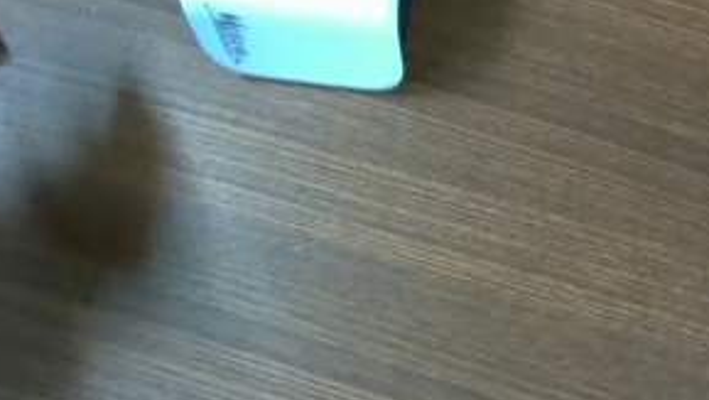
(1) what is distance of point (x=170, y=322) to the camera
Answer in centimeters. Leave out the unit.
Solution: 35.1
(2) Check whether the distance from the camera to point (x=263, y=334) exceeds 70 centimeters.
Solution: No
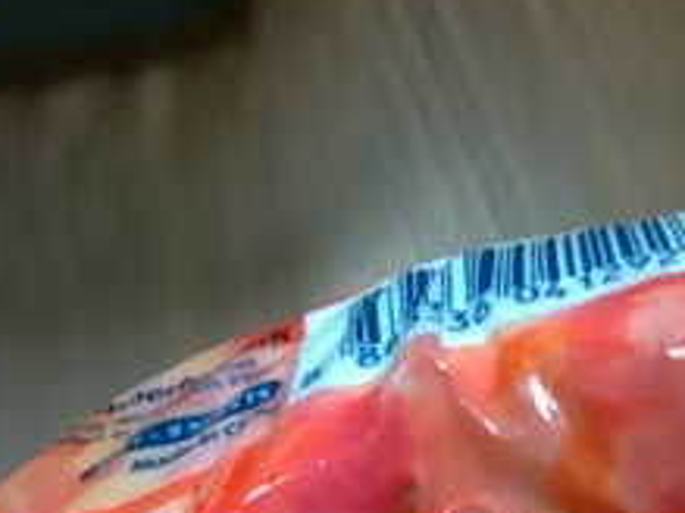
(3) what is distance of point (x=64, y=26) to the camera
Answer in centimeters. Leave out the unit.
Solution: 45.7
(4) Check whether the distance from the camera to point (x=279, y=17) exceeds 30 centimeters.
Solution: Yes
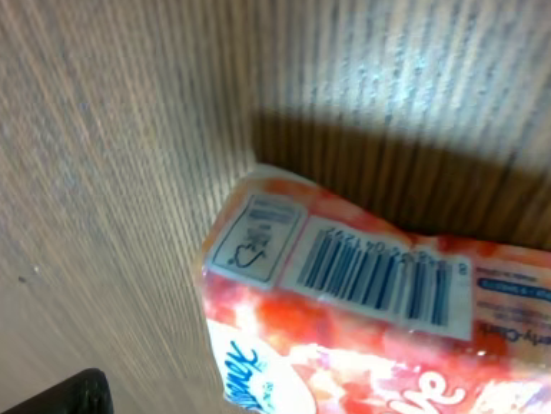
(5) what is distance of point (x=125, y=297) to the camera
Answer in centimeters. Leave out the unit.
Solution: 17.6
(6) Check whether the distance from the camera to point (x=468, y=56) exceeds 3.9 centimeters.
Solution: Yes
